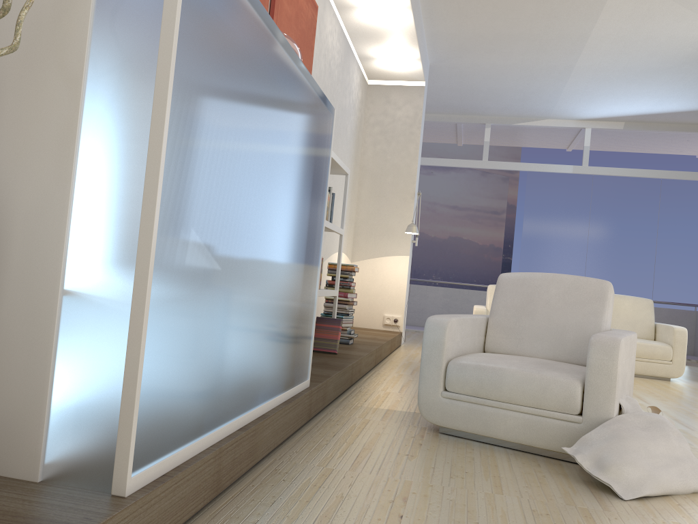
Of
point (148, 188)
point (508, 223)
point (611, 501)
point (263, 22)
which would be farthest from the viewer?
point (508, 223)

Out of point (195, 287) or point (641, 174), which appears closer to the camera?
point (195, 287)

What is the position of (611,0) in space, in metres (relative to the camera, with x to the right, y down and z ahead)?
(2.48, -2.47, 5.71)

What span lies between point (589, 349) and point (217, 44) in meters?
1.99

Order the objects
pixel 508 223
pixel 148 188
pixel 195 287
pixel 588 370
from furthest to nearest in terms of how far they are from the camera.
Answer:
pixel 508 223 → pixel 588 370 → pixel 195 287 → pixel 148 188

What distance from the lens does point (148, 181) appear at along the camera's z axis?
1399mm

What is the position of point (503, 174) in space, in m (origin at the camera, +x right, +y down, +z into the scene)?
(4.37, -2.48, 17.09)

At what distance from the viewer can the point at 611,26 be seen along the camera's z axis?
245 inches

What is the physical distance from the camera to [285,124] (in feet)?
7.49

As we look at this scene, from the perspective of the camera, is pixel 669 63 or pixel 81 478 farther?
pixel 669 63

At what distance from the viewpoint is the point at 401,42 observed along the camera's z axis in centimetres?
630

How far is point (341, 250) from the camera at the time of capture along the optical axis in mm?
4597

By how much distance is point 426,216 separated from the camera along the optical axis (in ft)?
50.2

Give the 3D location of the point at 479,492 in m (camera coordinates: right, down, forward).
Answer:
(0.46, 0.82, 2.15)

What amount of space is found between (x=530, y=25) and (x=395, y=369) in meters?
3.94

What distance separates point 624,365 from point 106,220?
7.61 ft

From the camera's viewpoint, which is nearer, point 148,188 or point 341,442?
point 148,188

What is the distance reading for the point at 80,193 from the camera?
1.44m

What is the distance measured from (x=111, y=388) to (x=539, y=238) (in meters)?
8.95

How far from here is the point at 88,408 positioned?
4.61 ft

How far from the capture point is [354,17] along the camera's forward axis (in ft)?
19.1

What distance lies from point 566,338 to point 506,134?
7805 millimetres

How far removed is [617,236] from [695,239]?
1115mm
